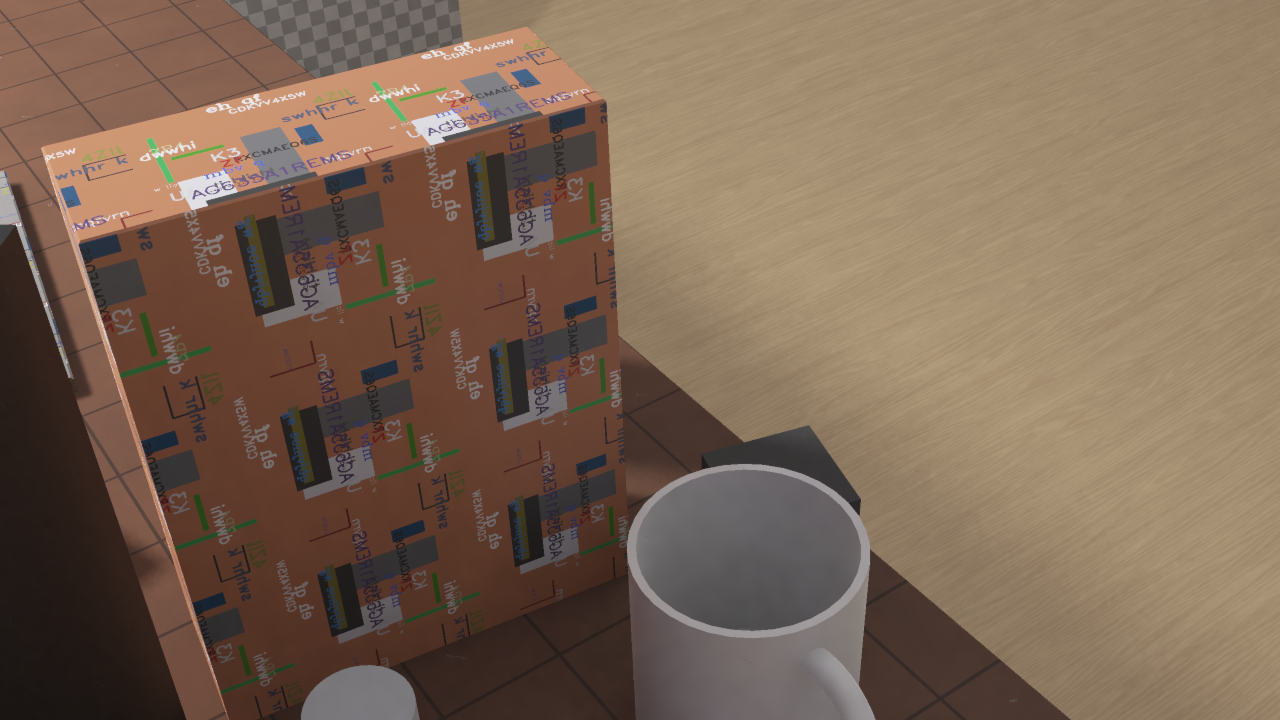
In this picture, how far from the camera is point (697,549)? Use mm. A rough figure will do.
541
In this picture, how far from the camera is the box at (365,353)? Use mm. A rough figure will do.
481
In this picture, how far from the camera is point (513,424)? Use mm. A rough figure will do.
528
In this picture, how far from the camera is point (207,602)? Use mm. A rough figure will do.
508
